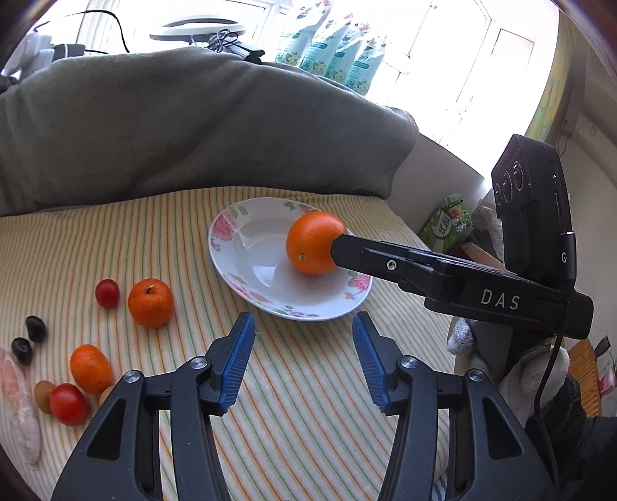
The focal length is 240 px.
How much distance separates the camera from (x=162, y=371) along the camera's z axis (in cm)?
14.0

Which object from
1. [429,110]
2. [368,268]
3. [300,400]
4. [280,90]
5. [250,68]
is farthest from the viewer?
[429,110]

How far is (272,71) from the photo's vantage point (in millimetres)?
226

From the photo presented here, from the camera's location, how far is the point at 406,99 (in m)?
1.199

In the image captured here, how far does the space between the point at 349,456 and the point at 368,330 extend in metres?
0.127

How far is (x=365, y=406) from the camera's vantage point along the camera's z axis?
0.553 feet

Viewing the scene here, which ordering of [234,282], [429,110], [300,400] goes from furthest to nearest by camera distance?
[429,110] → [234,282] → [300,400]

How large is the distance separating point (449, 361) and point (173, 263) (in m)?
0.336

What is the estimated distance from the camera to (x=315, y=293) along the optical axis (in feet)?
0.786

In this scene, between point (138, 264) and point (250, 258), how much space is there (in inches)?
4.74

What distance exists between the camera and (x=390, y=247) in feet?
0.377

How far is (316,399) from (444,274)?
0.143 metres

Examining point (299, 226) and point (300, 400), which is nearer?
point (300, 400)

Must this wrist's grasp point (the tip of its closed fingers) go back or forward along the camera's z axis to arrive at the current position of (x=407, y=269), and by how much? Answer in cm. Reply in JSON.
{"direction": "back", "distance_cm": 2.9}

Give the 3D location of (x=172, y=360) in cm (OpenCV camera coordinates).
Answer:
(-10.1, 8.1, 15.0)

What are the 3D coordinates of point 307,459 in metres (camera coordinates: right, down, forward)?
(0.002, 0.147, 0.124)

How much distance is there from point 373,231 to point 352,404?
279 millimetres

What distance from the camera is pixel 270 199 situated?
0.970 feet

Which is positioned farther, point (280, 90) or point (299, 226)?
point (280, 90)

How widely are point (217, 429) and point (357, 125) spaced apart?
0.421 meters

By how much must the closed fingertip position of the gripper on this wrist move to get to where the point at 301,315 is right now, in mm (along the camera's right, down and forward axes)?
(-2, 13, 60)

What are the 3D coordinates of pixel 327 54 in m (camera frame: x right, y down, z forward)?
(0.049, -0.428, 0.365)

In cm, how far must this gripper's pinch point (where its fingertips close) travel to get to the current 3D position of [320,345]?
8.7

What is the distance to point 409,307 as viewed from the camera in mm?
277

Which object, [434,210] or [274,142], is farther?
[434,210]

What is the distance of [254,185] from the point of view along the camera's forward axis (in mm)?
341

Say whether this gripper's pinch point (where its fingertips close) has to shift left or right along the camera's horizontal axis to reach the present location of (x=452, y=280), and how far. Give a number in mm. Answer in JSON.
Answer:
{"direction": "right", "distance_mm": 58}
